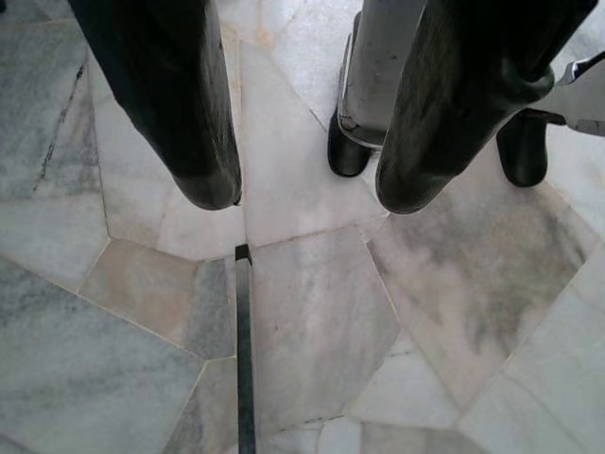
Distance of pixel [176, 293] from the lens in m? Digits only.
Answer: 0.629
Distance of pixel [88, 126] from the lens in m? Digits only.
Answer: 0.630
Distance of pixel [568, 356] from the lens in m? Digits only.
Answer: 0.646
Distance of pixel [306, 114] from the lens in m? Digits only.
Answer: 0.622
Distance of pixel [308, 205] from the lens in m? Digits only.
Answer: 0.633
